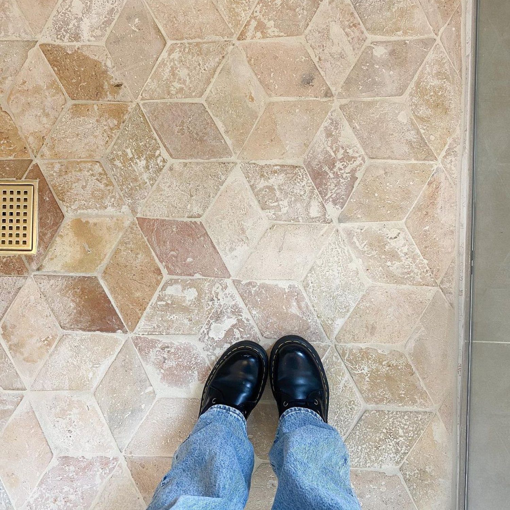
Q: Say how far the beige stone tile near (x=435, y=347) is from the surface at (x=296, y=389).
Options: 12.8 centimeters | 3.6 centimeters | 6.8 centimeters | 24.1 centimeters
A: 24.1 centimeters
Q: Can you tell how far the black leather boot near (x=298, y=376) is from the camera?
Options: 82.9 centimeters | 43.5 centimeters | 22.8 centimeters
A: 82.9 centimeters
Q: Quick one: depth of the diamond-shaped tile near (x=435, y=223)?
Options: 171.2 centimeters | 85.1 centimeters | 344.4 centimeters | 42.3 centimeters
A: 85.1 centimeters
